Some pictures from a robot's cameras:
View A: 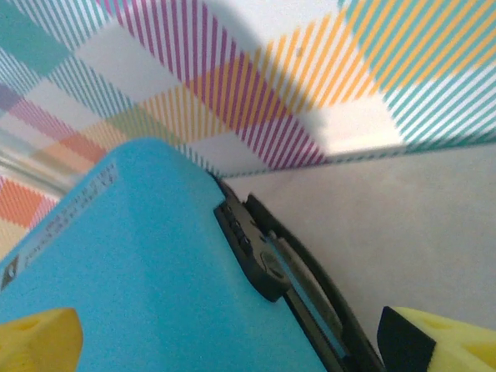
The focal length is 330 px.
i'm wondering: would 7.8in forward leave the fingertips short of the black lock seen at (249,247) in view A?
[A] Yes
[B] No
B

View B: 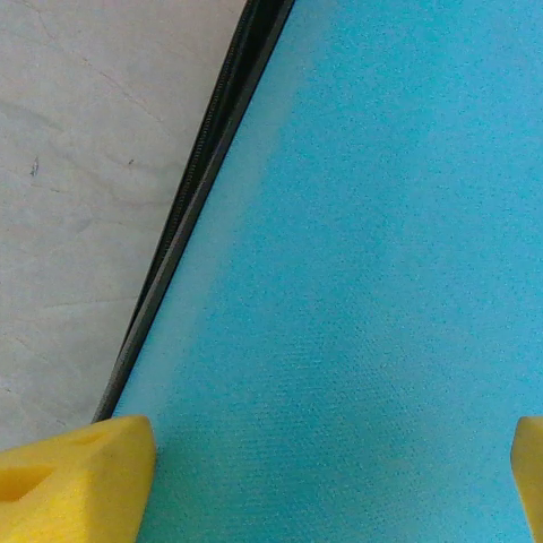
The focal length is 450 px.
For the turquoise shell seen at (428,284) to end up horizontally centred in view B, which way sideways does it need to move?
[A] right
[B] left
B

